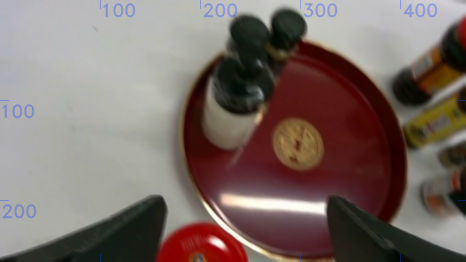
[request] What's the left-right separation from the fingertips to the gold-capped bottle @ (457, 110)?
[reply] The left/right gap between the gripper fingers and the gold-capped bottle @ (457, 110) measures 250 millimetres right.
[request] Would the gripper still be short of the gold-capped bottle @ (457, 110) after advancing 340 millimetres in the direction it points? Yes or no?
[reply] no
